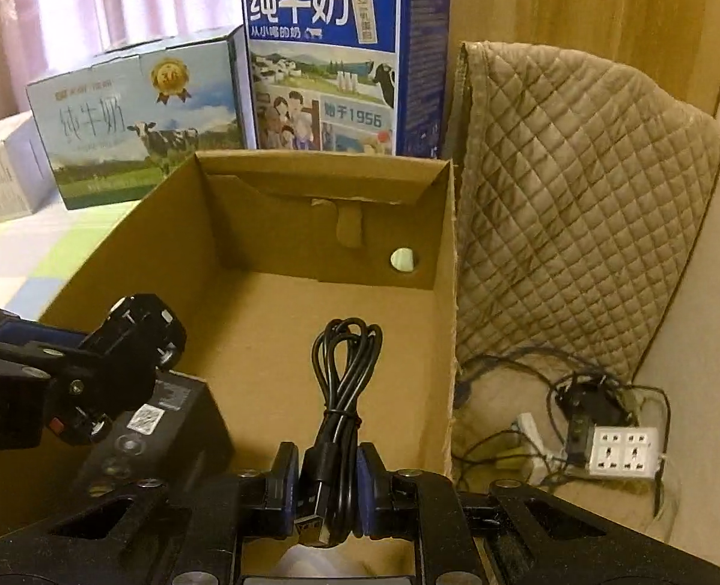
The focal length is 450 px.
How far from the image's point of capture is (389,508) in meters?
0.09

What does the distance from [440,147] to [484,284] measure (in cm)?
21.1

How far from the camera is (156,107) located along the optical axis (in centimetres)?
46.3

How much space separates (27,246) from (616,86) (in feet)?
2.59

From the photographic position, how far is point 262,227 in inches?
15.26

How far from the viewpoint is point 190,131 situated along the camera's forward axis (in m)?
0.49

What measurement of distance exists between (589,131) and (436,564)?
0.58 metres

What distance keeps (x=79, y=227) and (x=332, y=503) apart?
54.6 centimetres

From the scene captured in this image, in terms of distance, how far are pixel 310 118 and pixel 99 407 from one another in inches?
17.00

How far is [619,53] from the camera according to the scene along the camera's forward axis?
1.540ft

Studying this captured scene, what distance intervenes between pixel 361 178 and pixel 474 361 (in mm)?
484

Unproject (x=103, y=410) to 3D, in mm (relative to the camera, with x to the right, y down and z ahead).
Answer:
(-93, 41, 140)

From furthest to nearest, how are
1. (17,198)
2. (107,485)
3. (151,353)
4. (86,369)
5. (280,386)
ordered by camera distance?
(17,198)
(280,386)
(107,485)
(151,353)
(86,369)

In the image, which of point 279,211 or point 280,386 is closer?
point 280,386

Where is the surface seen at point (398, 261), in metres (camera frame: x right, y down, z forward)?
(0.034, -0.027, 0.390)

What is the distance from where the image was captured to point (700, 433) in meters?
0.51

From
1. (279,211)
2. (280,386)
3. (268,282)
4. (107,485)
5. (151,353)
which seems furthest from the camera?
(268,282)

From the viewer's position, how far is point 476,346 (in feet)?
2.36

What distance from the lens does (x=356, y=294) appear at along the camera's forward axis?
40.3cm

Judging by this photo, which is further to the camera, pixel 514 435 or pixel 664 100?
pixel 514 435

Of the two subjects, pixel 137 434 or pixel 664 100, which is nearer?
pixel 137 434

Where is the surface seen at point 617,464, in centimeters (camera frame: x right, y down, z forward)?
(37.7, 23.3, 53.8)

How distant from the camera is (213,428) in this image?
0.798 feet
